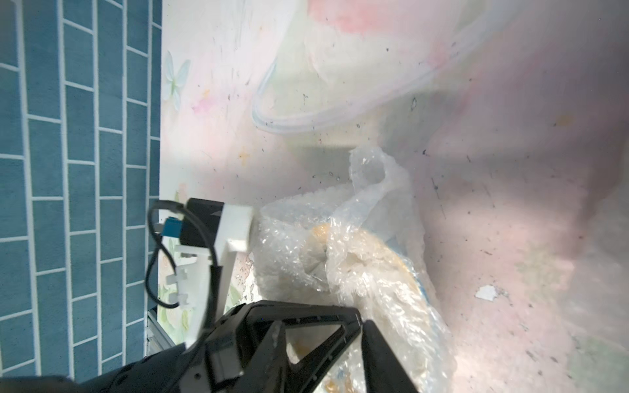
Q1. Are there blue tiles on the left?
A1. Yes, with pale grout lines

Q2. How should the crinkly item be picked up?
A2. Pinch it gently, without tearing the plastic

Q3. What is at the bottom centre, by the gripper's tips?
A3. A crinkled clear plastic bag

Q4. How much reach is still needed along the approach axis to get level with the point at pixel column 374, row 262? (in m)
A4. Estimated 0.041m.

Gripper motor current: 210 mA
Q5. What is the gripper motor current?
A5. 210 mA

